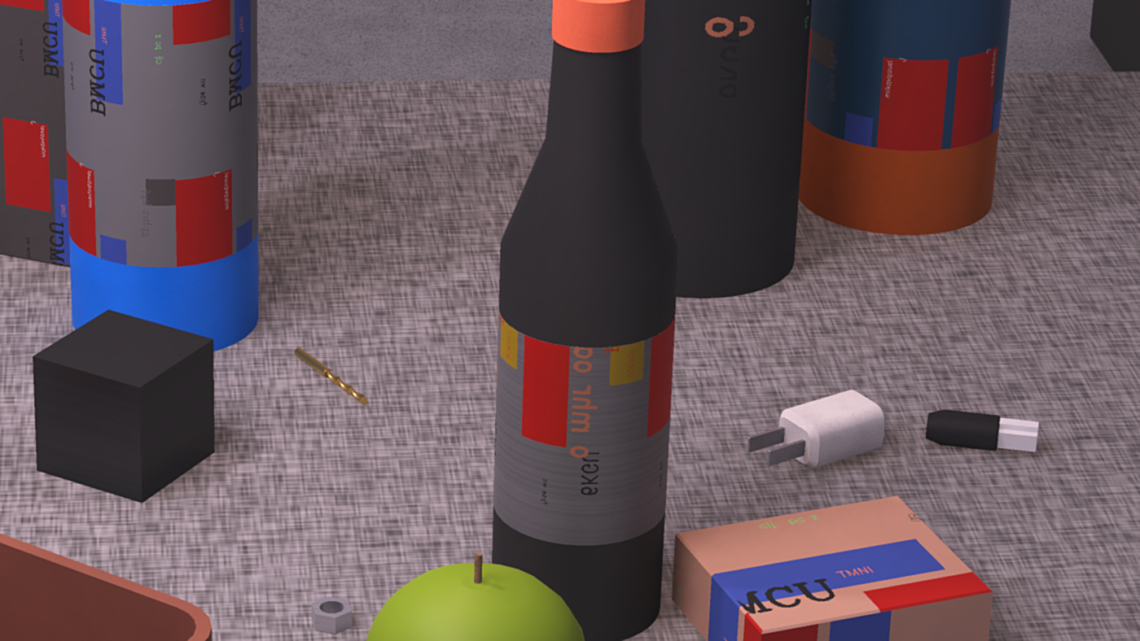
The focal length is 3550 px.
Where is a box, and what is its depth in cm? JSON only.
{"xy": [829, 579], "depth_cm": 121.7}
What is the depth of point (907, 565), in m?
1.228
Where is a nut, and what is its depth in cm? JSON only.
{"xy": [331, 615], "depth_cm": 122.6}
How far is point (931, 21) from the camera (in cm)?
150.8
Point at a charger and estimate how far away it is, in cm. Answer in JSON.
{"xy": [824, 431], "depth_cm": 134.2}
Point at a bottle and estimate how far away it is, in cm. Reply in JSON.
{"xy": [588, 338], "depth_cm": 117.5}
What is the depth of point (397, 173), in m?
1.593
